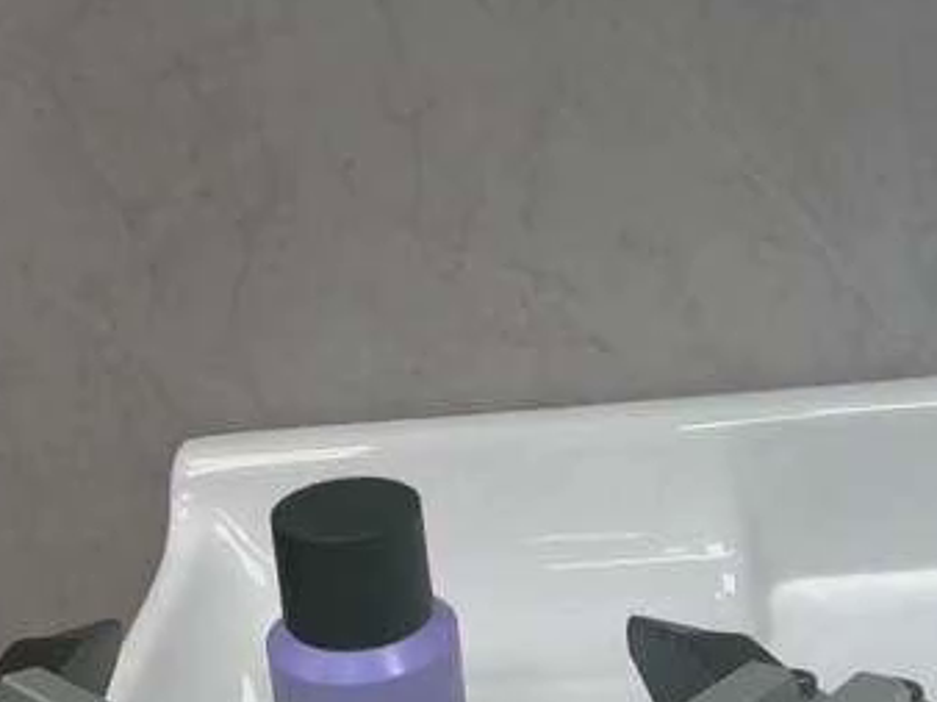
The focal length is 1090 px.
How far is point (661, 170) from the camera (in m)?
0.40
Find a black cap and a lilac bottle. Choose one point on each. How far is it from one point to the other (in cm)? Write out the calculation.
Black cap: pixel (350, 539), depth ≈ 22.8 cm
Lilac bottle: pixel (361, 650), depth ≈ 23.3 cm
Offset across the image ≈ 2.5 cm
Depth offset = 23.3 - 22.8 = 0.5 cm
Total distance = √(offset across the image² + depth offset²) = √(2.5² + 0.5²) = 2.5 cm
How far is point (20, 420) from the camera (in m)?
0.46
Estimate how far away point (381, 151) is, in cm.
40.7
